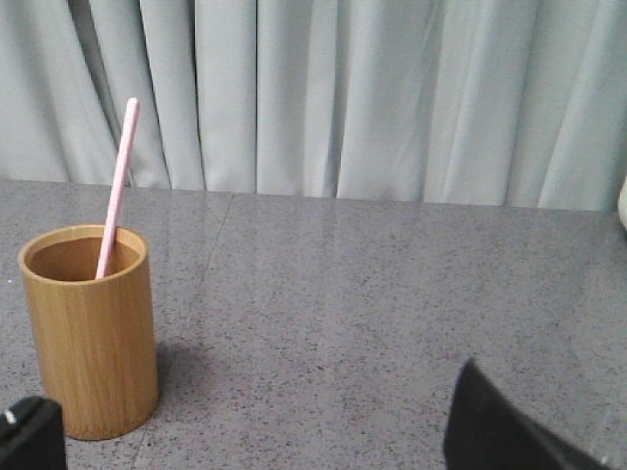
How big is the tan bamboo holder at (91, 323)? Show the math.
Actual size ≈ 14.9 cm
Edges: (77, 226), (119, 435)
Size in pixels = √((119 - 77)² + (435 - 226)²) = 213 px
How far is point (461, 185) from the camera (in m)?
0.763
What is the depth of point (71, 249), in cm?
41.7
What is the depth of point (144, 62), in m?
0.742
